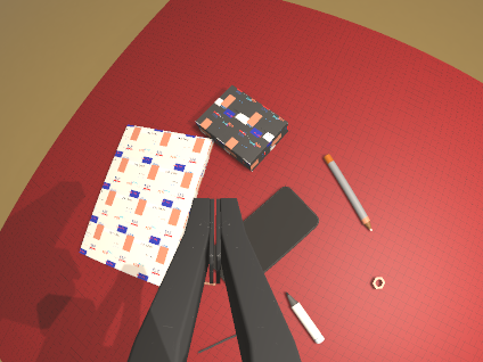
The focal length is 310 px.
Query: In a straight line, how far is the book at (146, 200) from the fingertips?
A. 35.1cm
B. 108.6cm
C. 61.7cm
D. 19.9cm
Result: A.
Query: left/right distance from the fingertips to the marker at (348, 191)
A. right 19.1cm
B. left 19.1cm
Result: A.
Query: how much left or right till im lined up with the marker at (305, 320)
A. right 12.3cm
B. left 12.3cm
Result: A.
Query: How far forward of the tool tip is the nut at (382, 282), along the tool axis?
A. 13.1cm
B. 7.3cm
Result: A.
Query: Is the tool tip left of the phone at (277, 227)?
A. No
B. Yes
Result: B.
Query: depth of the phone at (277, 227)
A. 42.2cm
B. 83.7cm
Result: A.
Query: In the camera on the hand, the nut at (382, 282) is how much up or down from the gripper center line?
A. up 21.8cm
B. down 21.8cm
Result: B.
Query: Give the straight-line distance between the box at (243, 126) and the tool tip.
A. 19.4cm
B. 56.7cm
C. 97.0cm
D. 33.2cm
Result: D.
